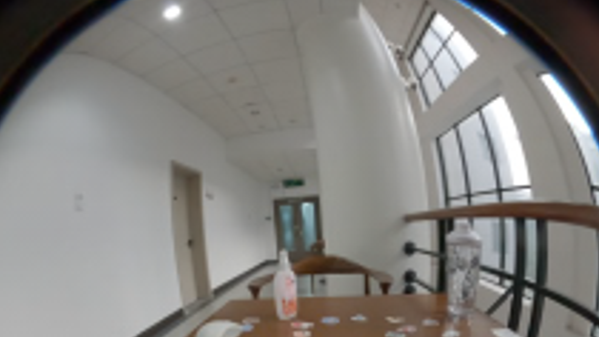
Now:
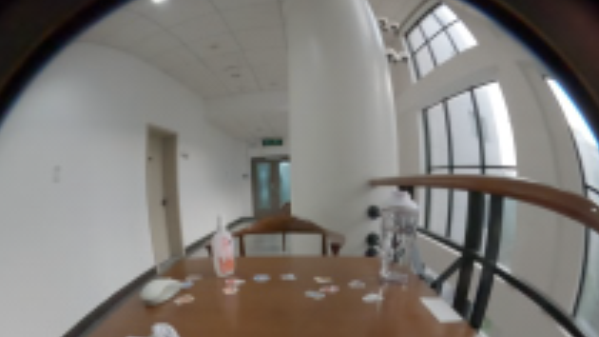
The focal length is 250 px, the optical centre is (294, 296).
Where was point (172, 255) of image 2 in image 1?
[199, 298]
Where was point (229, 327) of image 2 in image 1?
out of view
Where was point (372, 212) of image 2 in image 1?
[408, 249]
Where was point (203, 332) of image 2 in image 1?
out of view
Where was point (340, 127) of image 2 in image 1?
[371, 162]
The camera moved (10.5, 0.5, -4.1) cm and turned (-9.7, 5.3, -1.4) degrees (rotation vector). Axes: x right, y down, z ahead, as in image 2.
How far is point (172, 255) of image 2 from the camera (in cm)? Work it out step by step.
Match in image 1: (199, 298)
Lens distortion: too large to triangulate
Depth by eye ≈ 363.9 cm
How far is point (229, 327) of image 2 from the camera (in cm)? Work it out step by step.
Match in image 1: out of view, so can't triangulate
Depth by eye ≈ 39.5 cm
